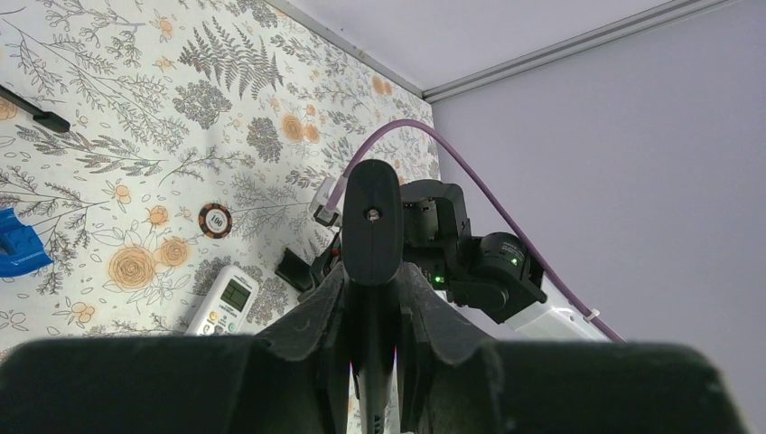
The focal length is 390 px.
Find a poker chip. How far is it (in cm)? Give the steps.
Pixel: (214, 214)
Edges: (215, 203), (215, 238)
Size in pixels = 238 - 203 = 35 px
True size: about 3.8 cm
Depth = focal length * true size / size in pixels = 390 * 3.8 / 35 = 42.3 cm
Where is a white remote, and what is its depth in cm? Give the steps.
Pixel: (221, 314)
Edges: (206, 297), (244, 318)
Size in pixels = sqrt((244 - 206)^2 + (318 - 297)^2) = 43 px
True size: about 4.7 cm
Depth = focal length * true size / size in pixels = 390 * 4.7 / 43 = 42.6 cm
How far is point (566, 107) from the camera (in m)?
0.851
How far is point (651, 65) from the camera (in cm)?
76.6
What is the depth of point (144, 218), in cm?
36.9
